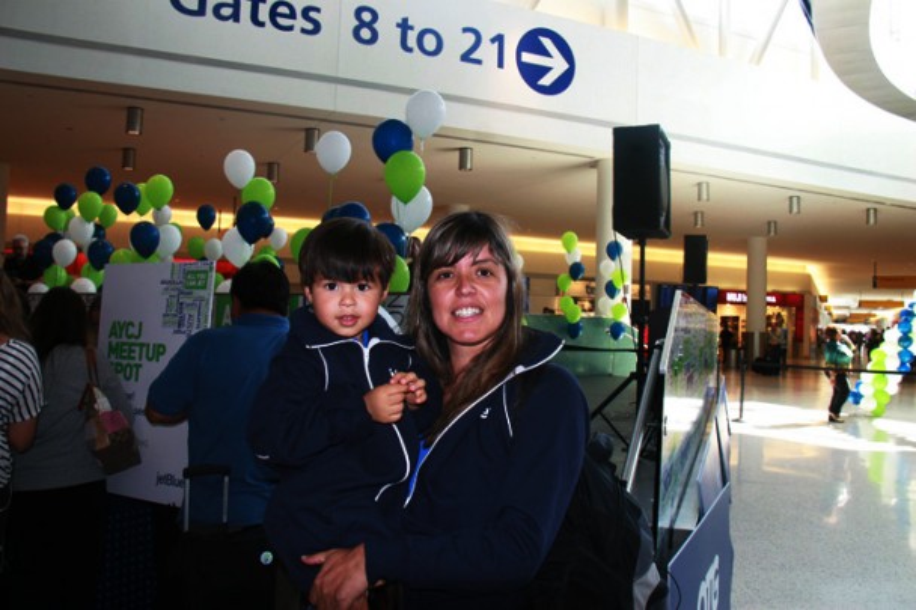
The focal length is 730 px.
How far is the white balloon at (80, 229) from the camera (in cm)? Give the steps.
Endpoints: (68, 225), (92, 238)
Actual size ≈ 24.5 cm
Size in pixels = √((92 − 68)² + (238 − 225)²) = 27 px
Depth = focal length × actual size ÷ size in pixels = 730 × 24.5 ÷ 27 = 662.4 cm
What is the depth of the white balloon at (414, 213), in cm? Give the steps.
Endpoints: (391, 215), (433, 201)
Actual size ≈ 29.8 cm
Size in pixels = √((433 − 391)² + (215 − 201)²) = 44 px
Depth = focal length × actual size ÷ size in pixels = 730 × 29.8 ÷ 44 = 494.4 cm
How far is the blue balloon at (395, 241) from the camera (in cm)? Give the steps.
Endpoints: (380, 222), (406, 256)
Actual size ≈ 25.1 cm
Size in pixels = √((406 − 380)² + (256 − 222)²) = 43 px
Depth = focal length × actual size ÷ size in pixels = 730 × 25.1 ÷ 43 = 426.1 cm
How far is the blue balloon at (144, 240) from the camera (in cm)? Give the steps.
Endpoints: (144, 221), (144, 259)
Actual size ≈ 27.7 cm
Size in pixels = 259 − 221 = 38 px
Depth = focal length × actual size ÷ size in pixels = 730 × 27.7 ÷ 38 = 532.1 cm
